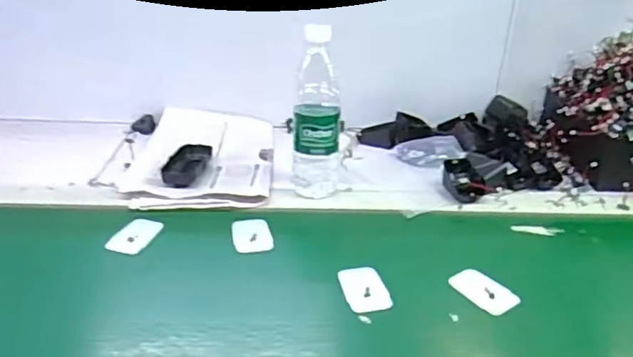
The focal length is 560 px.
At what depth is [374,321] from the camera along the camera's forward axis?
0.577 meters

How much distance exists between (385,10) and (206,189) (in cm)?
48.3

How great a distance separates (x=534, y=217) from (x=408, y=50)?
421 millimetres

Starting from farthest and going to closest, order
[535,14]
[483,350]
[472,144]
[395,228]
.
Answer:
1. [535,14]
2. [472,144]
3. [395,228]
4. [483,350]

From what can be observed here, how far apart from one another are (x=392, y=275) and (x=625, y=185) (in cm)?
41.3

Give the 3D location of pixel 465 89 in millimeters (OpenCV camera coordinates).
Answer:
(268, -159, 1005)

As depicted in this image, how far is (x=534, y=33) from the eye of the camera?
1.158 m

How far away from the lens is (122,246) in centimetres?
66.8

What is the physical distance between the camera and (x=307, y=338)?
547mm

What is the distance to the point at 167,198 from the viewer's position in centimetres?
75.4

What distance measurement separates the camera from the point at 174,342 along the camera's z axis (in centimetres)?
54.4

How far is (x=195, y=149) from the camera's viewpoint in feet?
2.817

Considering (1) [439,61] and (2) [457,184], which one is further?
(1) [439,61]

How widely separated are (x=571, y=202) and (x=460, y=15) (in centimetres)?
38.3

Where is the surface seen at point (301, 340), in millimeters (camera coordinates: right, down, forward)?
(-14, 157, 545)

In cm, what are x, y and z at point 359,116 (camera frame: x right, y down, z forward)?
(8.4, -11.9, 108.6)

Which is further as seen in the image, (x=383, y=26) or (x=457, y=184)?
(x=383, y=26)

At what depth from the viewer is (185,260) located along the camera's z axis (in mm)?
655

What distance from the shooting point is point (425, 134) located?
0.908 meters

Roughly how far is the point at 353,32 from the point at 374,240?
0.479 m

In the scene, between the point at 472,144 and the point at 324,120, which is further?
the point at 472,144

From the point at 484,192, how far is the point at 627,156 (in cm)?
20.8

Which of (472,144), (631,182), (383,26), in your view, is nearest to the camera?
(631,182)
